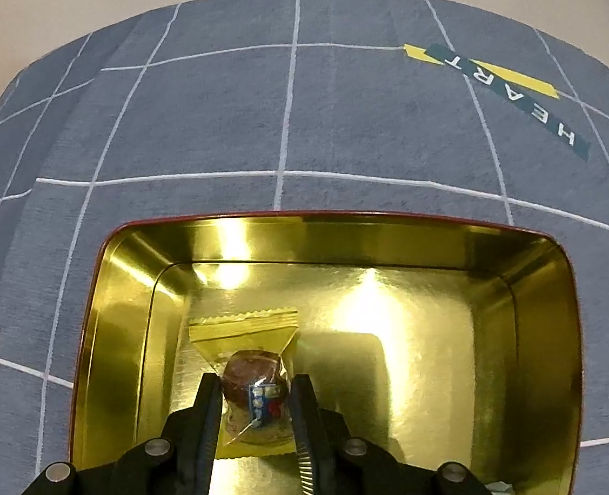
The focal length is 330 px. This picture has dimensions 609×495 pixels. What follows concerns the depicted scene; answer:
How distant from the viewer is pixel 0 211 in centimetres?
19.3

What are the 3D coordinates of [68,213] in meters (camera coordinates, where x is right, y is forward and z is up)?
(-0.149, 0.175, 0.028)

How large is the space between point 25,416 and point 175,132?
0.658 ft

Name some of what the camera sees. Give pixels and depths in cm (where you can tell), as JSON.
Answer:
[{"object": "clear-wrapped brown candy", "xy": [254, 396]}, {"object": "open gold tin", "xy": [533, 342], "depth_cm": 11.3}]

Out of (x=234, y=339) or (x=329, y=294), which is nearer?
(x=234, y=339)

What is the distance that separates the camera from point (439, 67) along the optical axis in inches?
8.02

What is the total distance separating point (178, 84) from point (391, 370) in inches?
9.10

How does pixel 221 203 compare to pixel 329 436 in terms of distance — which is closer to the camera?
pixel 329 436

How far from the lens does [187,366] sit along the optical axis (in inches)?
5.32

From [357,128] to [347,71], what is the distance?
5.6cm

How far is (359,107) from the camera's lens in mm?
189

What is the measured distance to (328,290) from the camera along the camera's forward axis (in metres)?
0.144

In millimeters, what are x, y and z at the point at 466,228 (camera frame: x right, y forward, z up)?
(55, 103, 8)

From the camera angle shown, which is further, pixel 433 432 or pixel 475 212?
pixel 475 212

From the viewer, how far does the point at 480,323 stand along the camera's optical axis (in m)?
0.135

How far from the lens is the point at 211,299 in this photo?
14.7 centimetres

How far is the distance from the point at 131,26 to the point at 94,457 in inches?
15.55

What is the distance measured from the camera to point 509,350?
129mm
